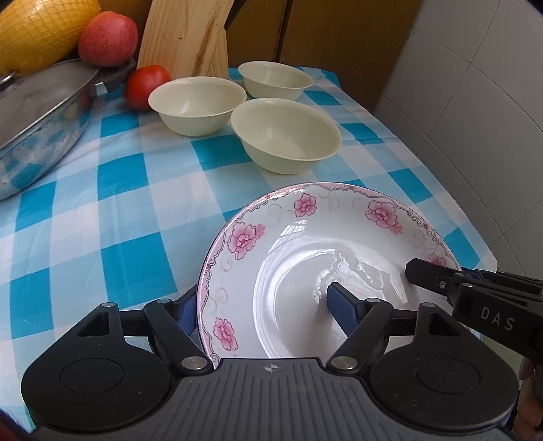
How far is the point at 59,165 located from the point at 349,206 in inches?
12.62

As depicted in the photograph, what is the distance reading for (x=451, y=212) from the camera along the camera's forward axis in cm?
29.4

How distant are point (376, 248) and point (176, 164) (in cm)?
20.9

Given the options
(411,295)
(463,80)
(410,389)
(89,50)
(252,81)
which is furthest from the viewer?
(463,80)

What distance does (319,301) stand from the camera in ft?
0.53

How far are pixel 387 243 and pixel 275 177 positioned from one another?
0.13 meters

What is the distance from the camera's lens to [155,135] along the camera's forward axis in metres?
0.27

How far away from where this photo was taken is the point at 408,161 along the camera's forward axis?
34.2cm

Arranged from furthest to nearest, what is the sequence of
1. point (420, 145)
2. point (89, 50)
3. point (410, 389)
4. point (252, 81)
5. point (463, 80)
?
point (420, 145) > point (463, 80) > point (252, 81) > point (89, 50) > point (410, 389)

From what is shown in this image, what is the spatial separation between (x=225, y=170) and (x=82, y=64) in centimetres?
25.0

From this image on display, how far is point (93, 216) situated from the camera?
193 mm

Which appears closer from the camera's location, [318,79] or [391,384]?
[391,384]

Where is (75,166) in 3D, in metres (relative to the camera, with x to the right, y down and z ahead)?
(-0.227, -0.073, 0.223)

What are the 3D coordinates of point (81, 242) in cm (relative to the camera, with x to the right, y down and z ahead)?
(-16.6, 1.1, 17.7)

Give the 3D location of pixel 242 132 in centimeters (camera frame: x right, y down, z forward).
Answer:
(-2.9, -10.1, 24.8)

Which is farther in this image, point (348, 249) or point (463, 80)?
point (463, 80)

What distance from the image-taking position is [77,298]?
0.15 metres

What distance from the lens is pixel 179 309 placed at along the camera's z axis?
0.341 feet

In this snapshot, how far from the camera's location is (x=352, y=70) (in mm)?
528

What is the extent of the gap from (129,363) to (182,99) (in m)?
0.32

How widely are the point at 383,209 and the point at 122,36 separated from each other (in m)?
0.34

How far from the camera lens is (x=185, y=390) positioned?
0.163 ft

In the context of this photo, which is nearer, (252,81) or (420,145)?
(252,81)
